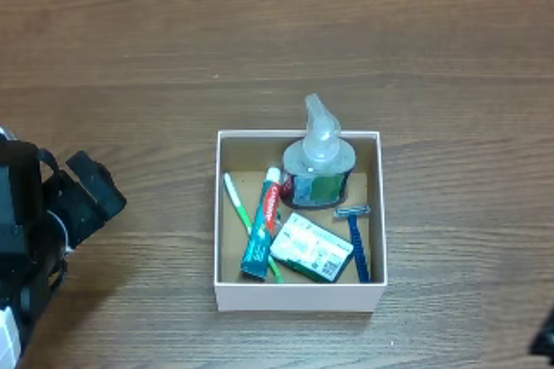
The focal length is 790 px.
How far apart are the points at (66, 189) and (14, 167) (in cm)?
11.9
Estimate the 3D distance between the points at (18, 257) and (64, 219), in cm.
11.1
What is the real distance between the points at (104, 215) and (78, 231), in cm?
2.8
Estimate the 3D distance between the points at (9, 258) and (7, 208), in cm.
4.2
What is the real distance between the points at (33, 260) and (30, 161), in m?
0.079
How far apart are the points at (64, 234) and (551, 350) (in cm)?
42.7
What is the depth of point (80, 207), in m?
0.740
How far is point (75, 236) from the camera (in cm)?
75.2
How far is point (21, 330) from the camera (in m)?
0.589
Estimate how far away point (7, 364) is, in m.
0.566
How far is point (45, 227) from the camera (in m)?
0.693
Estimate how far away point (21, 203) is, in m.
0.633
